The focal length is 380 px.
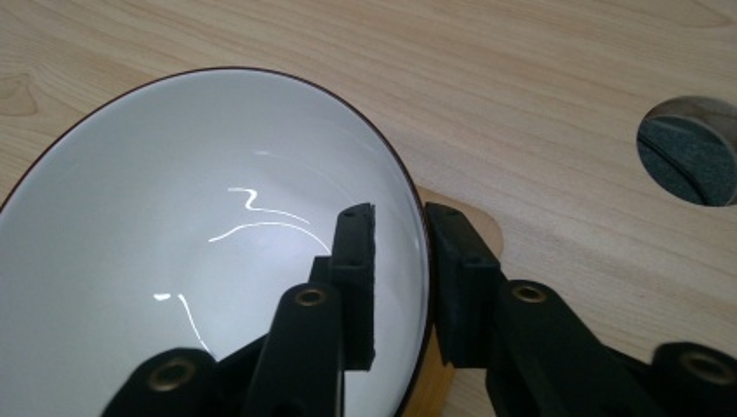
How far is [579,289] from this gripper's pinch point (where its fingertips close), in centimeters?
8.3

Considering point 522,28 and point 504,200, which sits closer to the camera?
point 504,200

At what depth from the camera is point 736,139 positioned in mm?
162

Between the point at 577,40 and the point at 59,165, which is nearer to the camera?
the point at 59,165

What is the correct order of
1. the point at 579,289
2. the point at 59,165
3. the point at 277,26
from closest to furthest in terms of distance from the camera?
the point at 59,165, the point at 579,289, the point at 277,26

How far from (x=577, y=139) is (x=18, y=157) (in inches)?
10.48

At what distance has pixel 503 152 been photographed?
16.4 cm

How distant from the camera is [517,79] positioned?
17.3 cm

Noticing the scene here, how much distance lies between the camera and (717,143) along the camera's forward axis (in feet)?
0.54

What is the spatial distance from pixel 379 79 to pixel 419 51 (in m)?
0.02

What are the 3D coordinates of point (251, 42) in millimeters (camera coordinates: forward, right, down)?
(195, -60, -86)

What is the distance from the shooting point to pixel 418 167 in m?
0.17

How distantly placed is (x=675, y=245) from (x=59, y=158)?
219 millimetres

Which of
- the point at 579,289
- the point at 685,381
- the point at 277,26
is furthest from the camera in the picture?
the point at 277,26

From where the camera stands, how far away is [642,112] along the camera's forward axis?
0.533ft

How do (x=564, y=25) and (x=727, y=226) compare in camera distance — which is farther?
(x=564, y=25)

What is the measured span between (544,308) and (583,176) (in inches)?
4.45

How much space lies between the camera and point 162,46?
0.20 meters

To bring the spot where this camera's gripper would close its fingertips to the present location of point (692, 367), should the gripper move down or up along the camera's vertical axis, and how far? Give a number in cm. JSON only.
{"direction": "down", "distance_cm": 1.6}

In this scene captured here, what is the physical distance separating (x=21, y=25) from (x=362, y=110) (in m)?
0.20

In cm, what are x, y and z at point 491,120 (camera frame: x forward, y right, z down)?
(16.8, 5.5, -3.9)

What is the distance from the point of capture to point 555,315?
6.4 cm

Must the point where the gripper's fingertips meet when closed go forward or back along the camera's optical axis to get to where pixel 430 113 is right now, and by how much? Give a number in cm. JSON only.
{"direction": "forward", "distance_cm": 6.0}

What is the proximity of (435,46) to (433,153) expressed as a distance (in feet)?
0.19

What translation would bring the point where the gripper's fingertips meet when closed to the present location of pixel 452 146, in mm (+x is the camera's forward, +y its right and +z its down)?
(54, 29, -34)

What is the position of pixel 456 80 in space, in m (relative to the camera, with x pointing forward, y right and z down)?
(0.176, 0.041, -0.059)

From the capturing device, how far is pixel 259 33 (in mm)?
196
